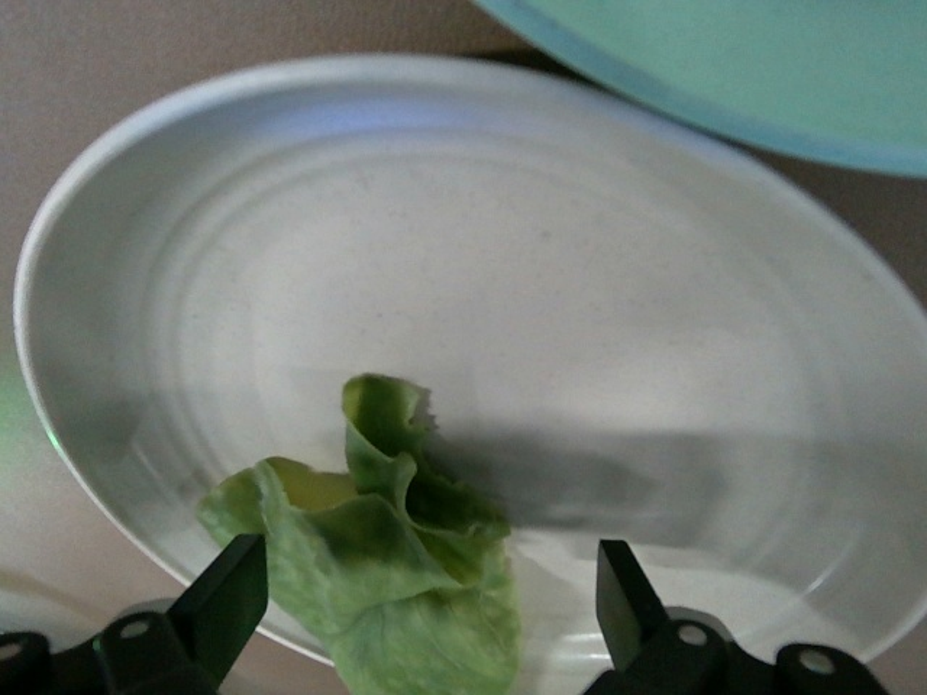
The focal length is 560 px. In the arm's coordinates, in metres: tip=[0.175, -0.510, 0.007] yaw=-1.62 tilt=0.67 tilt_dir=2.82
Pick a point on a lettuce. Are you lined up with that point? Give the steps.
Lettuce: pixel (387, 563)
Going straight down, the gripper lands at: (432, 565)
Gap right in the picture: about -0.008 m
Gap up in the picture: about 0.019 m
Picture right, in the arm's axes = (cos(yaw), sin(yaw)) = (cos(-1.62), sin(-1.62)) = (-0.049, -0.999)
Picture up, in the arm's axes = (-sin(yaw), cos(yaw)) = (0.999, -0.049)
Move = gap right * picture right + gap up * picture up = -0.008 * (-0.049, -0.999) + 0.019 * (0.999, -0.049) = (0.019, 0.007) m
Target = tip + move = (0.175, -0.510) + (0.019, 0.007) = (0.194, -0.503) m
Distance to move = sqrt(0.019^2 + 0.007^2) = 0.02025 m
Lined up (within 0.02 m)? 0.02025 >= 0.02, so no
